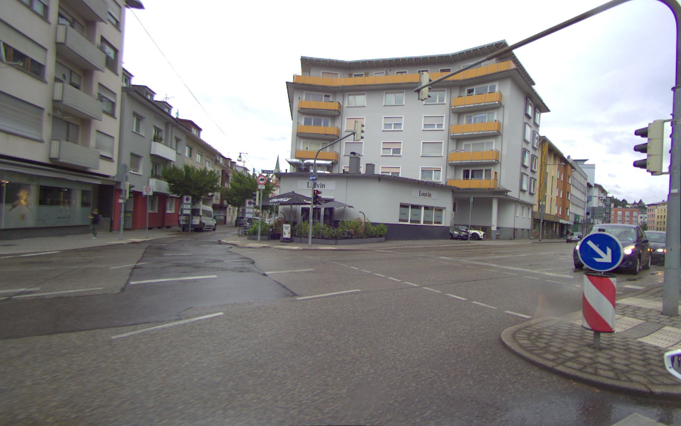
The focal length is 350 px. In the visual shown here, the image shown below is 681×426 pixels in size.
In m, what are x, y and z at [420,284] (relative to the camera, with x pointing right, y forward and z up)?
(1.84, 8.34, -1.57)

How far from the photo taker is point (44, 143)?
1763 centimetres

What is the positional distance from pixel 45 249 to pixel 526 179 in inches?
1732

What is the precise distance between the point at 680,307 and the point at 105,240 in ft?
71.2

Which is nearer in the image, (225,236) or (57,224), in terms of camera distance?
(57,224)

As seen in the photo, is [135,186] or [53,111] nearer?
[53,111]

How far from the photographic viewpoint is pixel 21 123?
640 inches

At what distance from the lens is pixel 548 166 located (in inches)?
2032

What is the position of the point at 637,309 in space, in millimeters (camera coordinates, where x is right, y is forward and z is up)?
(5130, 6088, -1568)

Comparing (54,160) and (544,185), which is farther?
(544,185)

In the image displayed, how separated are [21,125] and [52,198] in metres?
6.94

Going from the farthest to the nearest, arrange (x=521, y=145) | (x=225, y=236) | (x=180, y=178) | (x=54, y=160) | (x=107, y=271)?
(x=521, y=145) > (x=180, y=178) > (x=225, y=236) > (x=54, y=160) > (x=107, y=271)

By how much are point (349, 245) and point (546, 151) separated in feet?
147

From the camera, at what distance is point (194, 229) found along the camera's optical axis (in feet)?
107

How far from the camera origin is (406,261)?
12614 millimetres

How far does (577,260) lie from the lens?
13.4 feet

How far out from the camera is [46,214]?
18.8 m

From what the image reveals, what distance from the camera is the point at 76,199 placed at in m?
21.2

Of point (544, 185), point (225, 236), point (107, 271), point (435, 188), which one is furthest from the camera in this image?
point (544, 185)

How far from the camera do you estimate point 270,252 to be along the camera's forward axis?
14738 mm

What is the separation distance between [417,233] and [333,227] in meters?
7.96

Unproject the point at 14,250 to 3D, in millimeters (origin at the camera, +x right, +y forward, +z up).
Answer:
(-12260, 13002, -1236)

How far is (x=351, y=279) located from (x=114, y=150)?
2306 centimetres
